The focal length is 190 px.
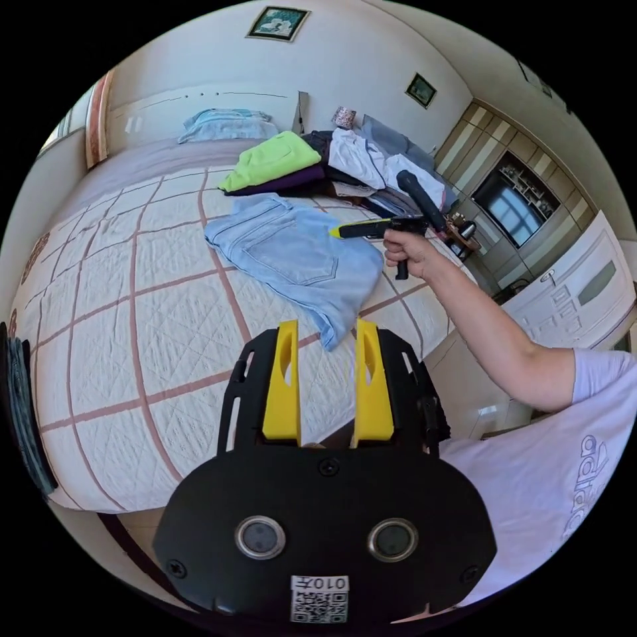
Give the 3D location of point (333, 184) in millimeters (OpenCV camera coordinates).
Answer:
(55, -575, 632)

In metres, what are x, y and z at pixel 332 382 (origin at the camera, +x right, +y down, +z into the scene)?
(0.023, 0.107, 0.334)

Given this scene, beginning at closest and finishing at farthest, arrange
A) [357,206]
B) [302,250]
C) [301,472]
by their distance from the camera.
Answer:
[301,472] → [302,250] → [357,206]

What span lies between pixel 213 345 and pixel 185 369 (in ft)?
0.21

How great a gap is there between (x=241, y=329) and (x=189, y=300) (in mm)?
126

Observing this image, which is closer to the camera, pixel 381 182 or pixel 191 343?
pixel 191 343

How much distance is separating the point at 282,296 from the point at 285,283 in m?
0.03

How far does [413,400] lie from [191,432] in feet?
1.01

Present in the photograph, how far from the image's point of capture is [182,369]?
250 millimetres

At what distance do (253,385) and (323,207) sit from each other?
73.0cm

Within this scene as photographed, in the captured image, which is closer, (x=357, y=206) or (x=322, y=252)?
(x=322, y=252)

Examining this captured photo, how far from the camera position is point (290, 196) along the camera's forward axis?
604 mm

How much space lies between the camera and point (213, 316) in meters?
0.31

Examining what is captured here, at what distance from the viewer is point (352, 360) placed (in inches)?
14.32

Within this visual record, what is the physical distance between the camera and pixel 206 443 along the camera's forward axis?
0.22 meters

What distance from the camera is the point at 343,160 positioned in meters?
0.55

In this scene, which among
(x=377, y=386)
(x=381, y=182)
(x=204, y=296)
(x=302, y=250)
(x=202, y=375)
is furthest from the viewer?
(x=381, y=182)

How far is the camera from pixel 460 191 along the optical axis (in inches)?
105.66

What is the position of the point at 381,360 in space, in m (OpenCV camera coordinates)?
(0.031, 0.018, 0.089)

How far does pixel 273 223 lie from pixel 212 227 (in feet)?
0.52

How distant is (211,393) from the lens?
0.25 metres

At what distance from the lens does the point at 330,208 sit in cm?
64.3
